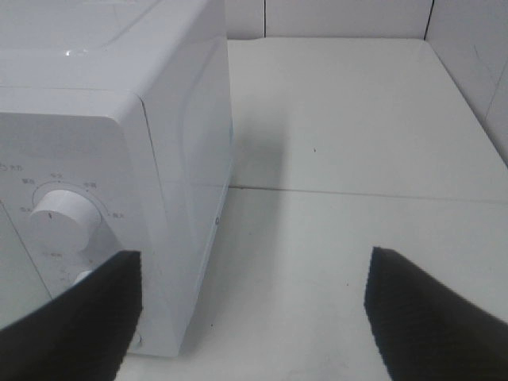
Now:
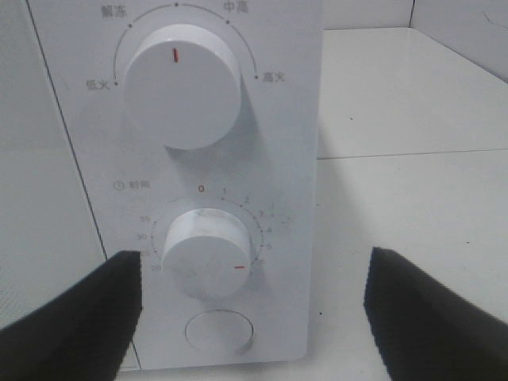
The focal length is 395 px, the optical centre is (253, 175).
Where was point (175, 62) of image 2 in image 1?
[49, 221]
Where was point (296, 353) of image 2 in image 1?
[173, 354]
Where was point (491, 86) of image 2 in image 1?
[462, 124]
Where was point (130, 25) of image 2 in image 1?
[35, 190]
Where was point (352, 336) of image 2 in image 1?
[227, 345]
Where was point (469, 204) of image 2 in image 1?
[368, 248]
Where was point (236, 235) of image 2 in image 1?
hidden
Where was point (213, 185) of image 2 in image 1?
[96, 262]
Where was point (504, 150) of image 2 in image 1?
[430, 198]
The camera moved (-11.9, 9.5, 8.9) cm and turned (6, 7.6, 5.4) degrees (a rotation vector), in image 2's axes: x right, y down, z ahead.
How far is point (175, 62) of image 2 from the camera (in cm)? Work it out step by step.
In image 1: (49, 221)
Lens distortion: small
Corrected for the turn = (49, 221) rotated by (-6, -7.6, -5.4) degrees = (-20, 293)
Disparity in y = 293 - 62 = 231 px
Pixels from centre = 293 - 175 = 118 px
Depth = (focal length * move down - pixels from centre * move ahead) / disparity = (395 * 9.5 - 118 * 8.9) / 231 = (3752.5 - 1050.2) / 231 = 2702.3 / 231 = 11.7 cm
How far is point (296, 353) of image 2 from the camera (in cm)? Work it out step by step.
In image 1: (173, 354)
Lens distortion: small
Corrected for the turn = (173, 354) rotated by (-6, -7.6, -5.4) degrees = (131, 424)
Disparity in x = 131 - 296 = -165 px
Pixels from centre = 131 - 253 = -122 px
Depth = (focal length * move right - pixels from centre * move ahead) / disparity = (395 * (-11.9) - (-122) * 8.9) / (-165) = (-4700.5 - (-1085.8)) / (-165) = -3614.7 / (-165) = 21.9 cm
